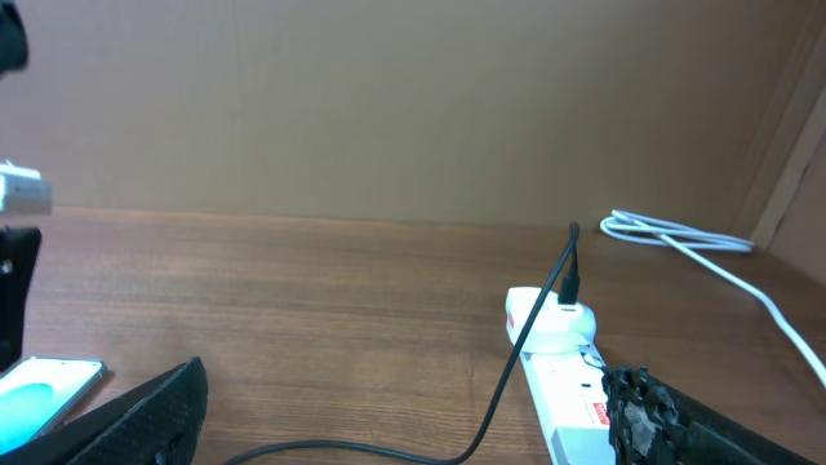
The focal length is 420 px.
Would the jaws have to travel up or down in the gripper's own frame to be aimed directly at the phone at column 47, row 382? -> Down.
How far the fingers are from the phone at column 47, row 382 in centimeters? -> 36.1 centimeters.
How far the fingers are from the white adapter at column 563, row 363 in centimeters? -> 28.6 centimeters.
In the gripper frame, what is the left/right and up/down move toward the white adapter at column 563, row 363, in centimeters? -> Right: 12.5 centimeters / down: 16.8 centimeters.
